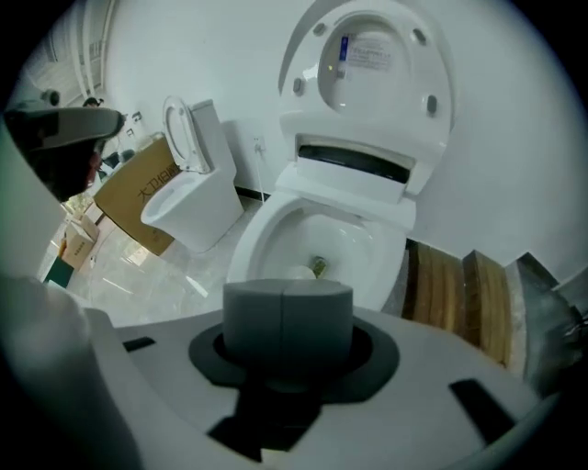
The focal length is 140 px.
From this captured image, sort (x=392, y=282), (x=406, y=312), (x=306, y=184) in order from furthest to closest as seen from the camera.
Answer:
(x=406, y=312), (x=306, y=184), (x=392, y=282)

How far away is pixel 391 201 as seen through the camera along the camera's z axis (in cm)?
30.2

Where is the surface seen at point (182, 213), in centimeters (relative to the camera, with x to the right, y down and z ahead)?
(-53.6, -9.7, 56.4)

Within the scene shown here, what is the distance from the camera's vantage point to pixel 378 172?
284 mm

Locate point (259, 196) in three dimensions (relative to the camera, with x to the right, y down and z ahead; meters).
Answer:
(-0.255, -0.276, 1.014)

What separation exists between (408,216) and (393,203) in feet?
0.16

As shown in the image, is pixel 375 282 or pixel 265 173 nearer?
pixel 375 282

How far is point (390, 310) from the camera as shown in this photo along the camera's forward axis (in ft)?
1.71

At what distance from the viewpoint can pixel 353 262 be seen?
1.378 ft

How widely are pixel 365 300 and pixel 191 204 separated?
78.3 cm

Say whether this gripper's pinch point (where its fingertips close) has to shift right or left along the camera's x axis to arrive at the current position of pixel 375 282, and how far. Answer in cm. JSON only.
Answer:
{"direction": "right", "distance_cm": 17.3}

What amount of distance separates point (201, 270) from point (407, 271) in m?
1.17

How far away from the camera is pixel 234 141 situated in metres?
0.70

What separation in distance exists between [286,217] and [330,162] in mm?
205

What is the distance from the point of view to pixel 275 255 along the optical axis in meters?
0.42

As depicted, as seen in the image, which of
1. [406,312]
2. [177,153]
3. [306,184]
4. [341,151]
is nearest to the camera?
[341,151]

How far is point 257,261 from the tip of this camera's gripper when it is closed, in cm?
24.2

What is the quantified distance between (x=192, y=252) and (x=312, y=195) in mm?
890

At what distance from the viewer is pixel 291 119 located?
294mm

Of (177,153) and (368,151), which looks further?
(177,153)

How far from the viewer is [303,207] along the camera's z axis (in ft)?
1.54

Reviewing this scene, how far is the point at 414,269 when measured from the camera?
0.55 metres

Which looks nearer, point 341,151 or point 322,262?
point 341,151

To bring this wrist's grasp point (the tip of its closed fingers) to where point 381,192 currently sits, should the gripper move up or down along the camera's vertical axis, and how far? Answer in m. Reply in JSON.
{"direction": "up", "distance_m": 0.155}

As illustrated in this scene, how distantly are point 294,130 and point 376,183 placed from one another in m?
0.25

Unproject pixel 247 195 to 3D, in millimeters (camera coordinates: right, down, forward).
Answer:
(-373, -306, 1083)

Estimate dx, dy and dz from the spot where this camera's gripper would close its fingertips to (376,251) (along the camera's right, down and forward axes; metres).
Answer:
(0.208, -0.010, 0.199)
